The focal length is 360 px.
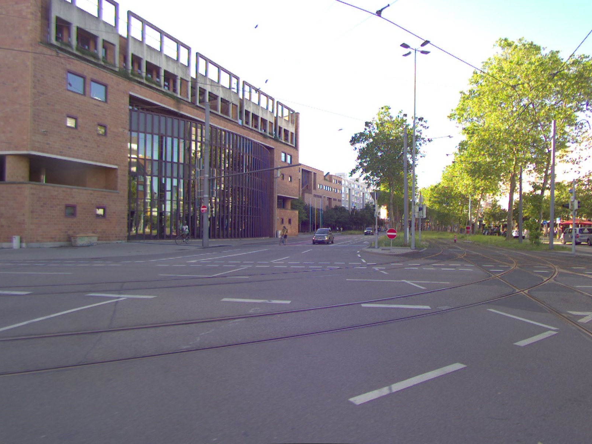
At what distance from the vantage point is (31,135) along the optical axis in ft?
87.9

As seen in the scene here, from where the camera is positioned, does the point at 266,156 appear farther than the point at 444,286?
Yes

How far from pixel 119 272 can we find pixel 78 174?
27628 mm

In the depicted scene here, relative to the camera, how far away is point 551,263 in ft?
46.0

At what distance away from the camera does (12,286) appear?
7.66 m

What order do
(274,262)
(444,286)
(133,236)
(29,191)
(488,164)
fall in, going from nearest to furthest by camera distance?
(444,286) → (274,262) → (29,191) → (133,236) → (488,164)

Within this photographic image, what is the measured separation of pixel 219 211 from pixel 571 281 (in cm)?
3430

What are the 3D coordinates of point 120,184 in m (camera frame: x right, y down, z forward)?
(-15.32, -3.14, 32.87)

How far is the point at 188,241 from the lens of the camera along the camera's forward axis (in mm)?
30344

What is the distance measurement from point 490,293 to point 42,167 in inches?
1463

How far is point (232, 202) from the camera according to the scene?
136ft

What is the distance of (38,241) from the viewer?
27060mm

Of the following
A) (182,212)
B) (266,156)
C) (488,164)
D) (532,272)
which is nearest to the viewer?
(532,272)

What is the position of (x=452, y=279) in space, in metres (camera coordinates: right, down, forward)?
(4.21, 1.48, 9.54)

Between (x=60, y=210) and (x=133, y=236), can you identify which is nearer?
(x=60, y=210)

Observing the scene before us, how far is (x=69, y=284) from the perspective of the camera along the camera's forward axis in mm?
8047

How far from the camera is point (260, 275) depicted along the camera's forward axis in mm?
9932

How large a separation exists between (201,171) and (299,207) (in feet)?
147

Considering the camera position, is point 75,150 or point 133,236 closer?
point 75,150

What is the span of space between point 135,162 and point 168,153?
319 centimetres

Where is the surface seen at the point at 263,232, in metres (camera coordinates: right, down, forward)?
(-4.26, 1.37, 49.36)

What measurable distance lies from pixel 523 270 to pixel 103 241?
89.2 ft

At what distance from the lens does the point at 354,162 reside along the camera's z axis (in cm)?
4665
